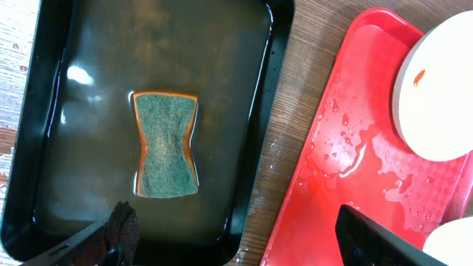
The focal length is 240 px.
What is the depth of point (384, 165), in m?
0.32
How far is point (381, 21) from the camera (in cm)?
28.0
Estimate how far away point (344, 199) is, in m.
0.30
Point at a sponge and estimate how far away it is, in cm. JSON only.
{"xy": [166, 144], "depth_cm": 20.2}
